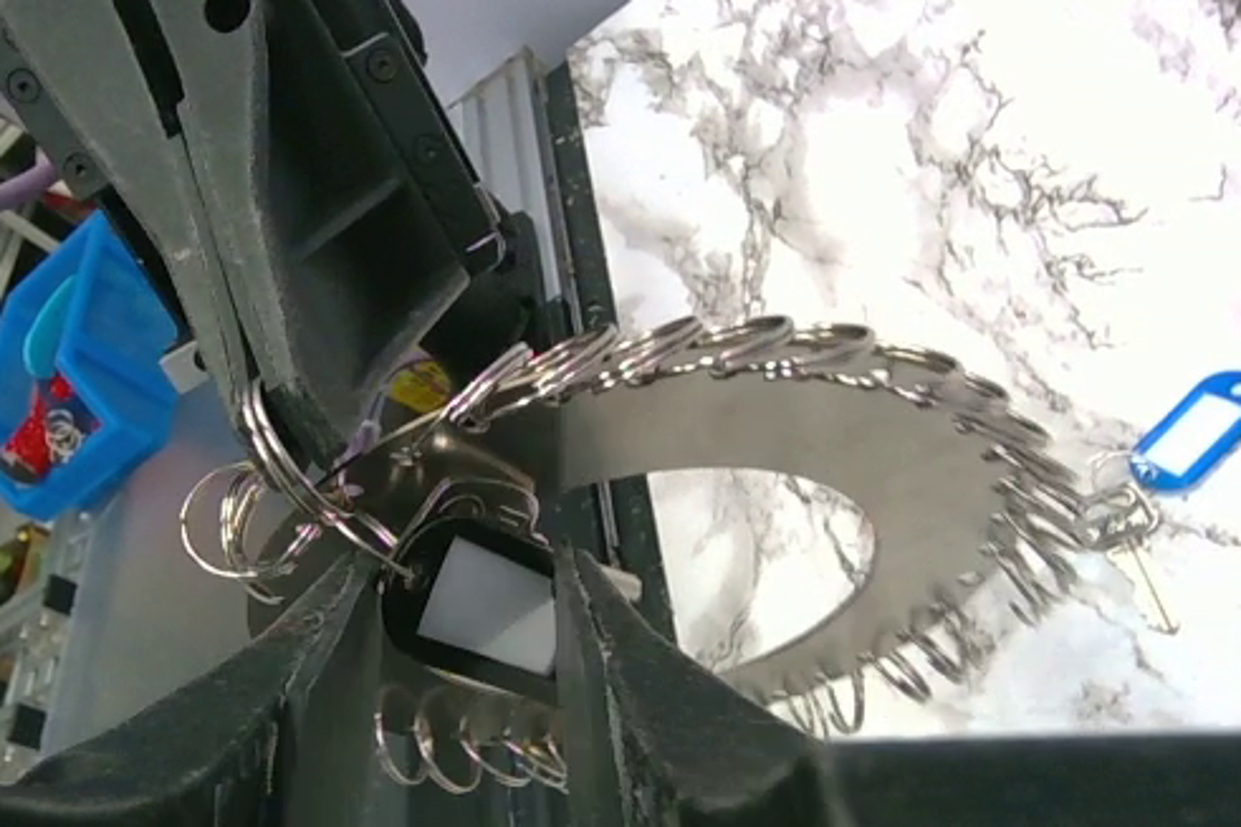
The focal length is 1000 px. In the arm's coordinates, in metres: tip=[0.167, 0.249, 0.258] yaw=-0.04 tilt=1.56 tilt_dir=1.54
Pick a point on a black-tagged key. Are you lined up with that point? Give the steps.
Black-tagged key: at (491, 605)
Where the gripper would land if lowered vertically: (514, 599)
Error right in the picture ≈ -0.005 m
Error up in the picture ≈ 0.001 m
Picture right, in the arm's axes = (cos(yaw), sin(yaw)) = (cos(-0.04), sin(-0.04)) = (0.999, -0.040)
Picture up, in the arm's axes = (-sin(yaw), cos(yaw)) = (0.040, 0.999)
Move = error right × picture right + error up × picture up = -0.005 × (0.999, -0.040) + 0.001 × (0.040, 0.999) = (-0.005, 0.001) m
Target = tip + move = (0.167, 0.249) + (-0.005, 0.001) = (0.162, 0.250) m
Length of the move = √((-0.005)² + 0.001²) = 0.005 m
Lined up (within 0.02 m)? 0.005 < 0.02, so yes
